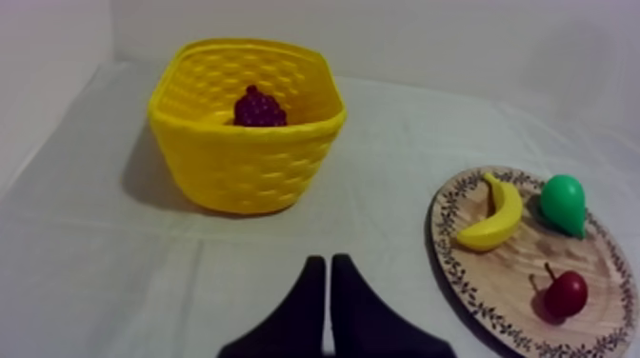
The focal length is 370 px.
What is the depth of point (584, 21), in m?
0.603
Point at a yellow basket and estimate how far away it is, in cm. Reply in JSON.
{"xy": [246, 156], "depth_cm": 31.7}
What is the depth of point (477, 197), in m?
0.455
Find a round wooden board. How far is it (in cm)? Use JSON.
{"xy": [494, 277], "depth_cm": 35.8}
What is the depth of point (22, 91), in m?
0.367
